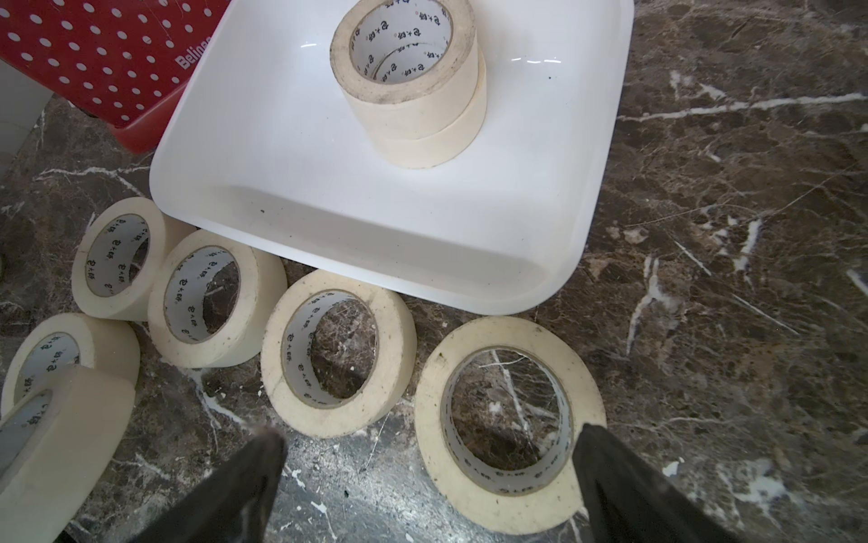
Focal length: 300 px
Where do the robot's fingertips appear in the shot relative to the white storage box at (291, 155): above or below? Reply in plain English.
The robot's fingertips appear below the white storage box at (291, 155) in the shot.

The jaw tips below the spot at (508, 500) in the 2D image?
No.

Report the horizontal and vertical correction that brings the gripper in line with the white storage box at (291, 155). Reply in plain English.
About 15.3 cm left and 4.5 cm up.

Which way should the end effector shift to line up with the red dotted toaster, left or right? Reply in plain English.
Left for the red dotted toaster.

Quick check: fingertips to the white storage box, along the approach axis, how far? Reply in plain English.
Approximately 27.4 cm.

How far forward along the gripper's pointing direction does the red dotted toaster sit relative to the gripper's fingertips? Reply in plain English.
Roughly 27.1 cm.

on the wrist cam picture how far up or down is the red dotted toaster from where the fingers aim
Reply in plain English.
You need 13.1 cm up.

